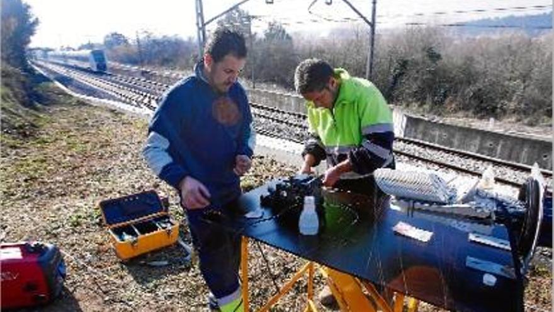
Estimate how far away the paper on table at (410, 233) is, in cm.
231.8
